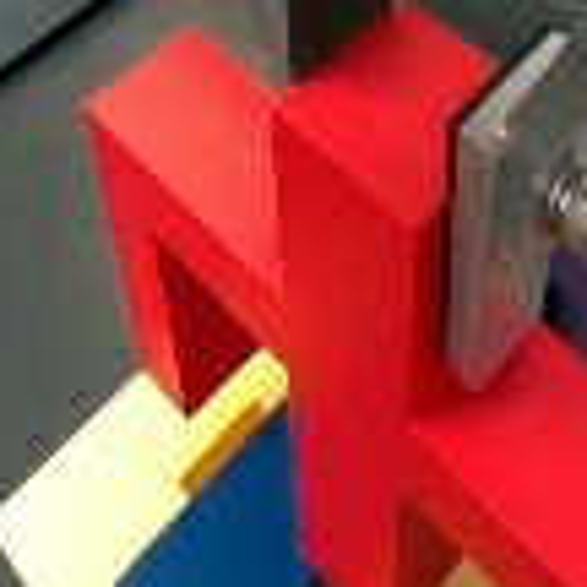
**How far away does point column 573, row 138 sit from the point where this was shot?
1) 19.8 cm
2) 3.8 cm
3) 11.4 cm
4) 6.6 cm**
3)

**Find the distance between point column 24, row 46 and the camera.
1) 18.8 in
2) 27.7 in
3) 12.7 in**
1)

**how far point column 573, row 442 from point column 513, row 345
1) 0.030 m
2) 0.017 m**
2)

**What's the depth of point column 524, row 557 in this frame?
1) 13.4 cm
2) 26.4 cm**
1)

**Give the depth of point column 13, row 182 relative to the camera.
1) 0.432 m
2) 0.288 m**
1)

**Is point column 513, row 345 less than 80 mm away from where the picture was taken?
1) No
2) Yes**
1)

